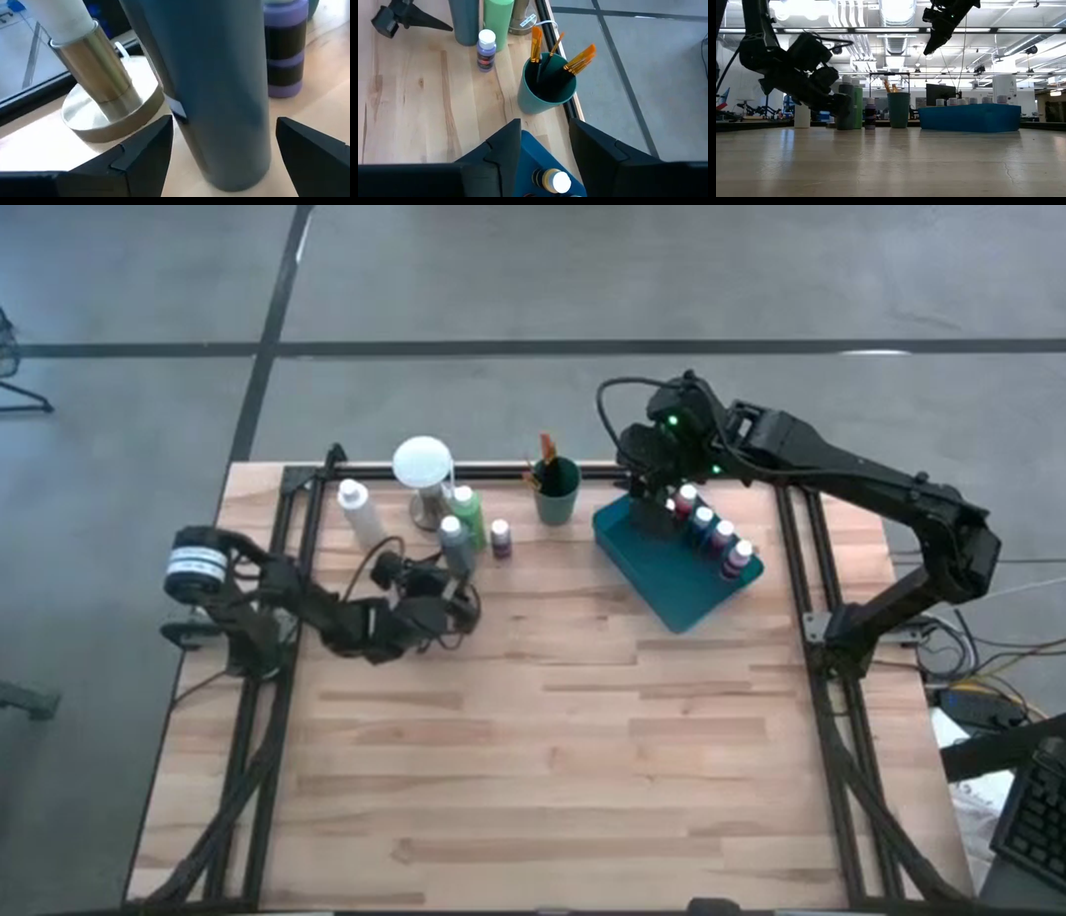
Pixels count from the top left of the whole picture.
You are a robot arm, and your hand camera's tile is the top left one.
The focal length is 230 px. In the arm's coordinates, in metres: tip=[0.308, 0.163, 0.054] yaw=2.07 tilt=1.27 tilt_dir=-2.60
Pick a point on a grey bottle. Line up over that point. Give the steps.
Grey bottle: at (196, 63)
Where the gripper would land: (233, 181)
Offset right in the picture ≈ -0.006 m
Offset up in the picture ≈ -0.009 m (measured parallel to the ground, though from here the point appears above the landing spot)
Picture right, in the arm's axes = (cos(yaw), sin(yaw)) = (cos(2.07), sin(2.07)) = (-0.479, 0.878)
Picture up, in the arm's axes = (-sin(yaw), cos(yaw)) = (-0.878, -0.479)
Move = offset right * picture right + offset up * picture up = -0.006 * (-0.479, 0.878) + (-0.009) * (-0.878, -0.479) = (0.011, -0.001) m
Target = tip + move = (0.308, 0.163) + (0.011, -0.001) = (0.319, 0.162) m
Distance to move = sqrt(0.011^2 + (-0.001)^2) = 0.011 m
Already lined up (within 0.02 m)? 0.011 < 0.02, so yes
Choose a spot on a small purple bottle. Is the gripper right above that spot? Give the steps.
Small purple bottle: at (284, 42)
Where the gripper would land: (233, 181)
Offset right in the picture ≈ 0.043 m
Offset up in the picture ≈ 0.058 m
Picture right, in the arm's axes = (cos(yaw), sin(yaw)) = (cos(2.07), sin(2.07)) = (-0.479, 0.878)
Picture up, in the arm's axes = (-sin(yaw), cos(yaw)) = (-0.878, -0.479)
Move = offset right * picture right + offset up * picture up = 0.043 * (-0.479, 0.878) + 0.058 * (-0.878, -0.479) = (-0.072, 0.010) m
Target = tip + move = (0.308, 0.163) + (-0.072, 0.010) = (0.236, 0.173) m
Distance to move = sqrt((-0.072)^2 + 0.010^2) = 0.073 m
Lined up (within 0.02 m)? 0.073 >= 0.02, so no
